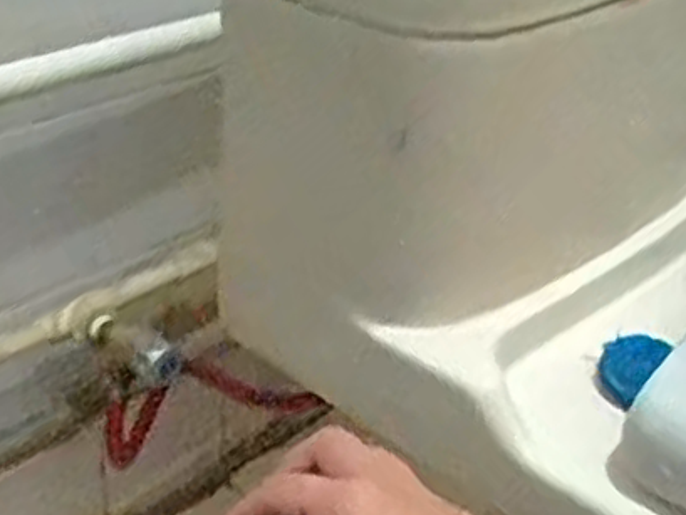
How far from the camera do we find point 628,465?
524 millimetres

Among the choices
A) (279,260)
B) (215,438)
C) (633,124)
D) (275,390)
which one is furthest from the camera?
(215,438)

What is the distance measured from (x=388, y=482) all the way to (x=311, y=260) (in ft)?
0.771

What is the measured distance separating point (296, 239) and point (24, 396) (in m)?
0.353

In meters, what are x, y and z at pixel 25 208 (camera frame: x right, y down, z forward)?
(-0.228, -0.035, 0.736)

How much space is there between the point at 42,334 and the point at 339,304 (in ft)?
0.982

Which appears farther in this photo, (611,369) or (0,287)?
(0,287)

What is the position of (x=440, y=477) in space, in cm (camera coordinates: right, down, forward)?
(5.8, 13.2, 62.9)

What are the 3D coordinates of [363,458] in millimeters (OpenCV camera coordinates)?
(8, 82, 424)

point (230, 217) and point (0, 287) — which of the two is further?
point (0, 287)

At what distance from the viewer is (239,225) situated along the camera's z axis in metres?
0.673

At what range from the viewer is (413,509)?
1.334 ft

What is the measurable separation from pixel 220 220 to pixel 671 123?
1.132ft

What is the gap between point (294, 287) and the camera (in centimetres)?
65.5

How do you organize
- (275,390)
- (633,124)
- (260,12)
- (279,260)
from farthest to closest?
1. (633,124)
2. (275,390)
3. (279,260)
4. (260,12)

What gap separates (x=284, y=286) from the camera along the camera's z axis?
0.661m

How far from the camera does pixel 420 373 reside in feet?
1.916

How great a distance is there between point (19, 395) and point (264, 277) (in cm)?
30.4

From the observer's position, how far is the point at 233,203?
0.668 metres

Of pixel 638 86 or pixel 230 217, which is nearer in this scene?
pixel 230 217

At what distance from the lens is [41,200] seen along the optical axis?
73.1cm

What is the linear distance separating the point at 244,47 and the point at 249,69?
0.013m

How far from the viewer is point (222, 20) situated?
0.605 metres
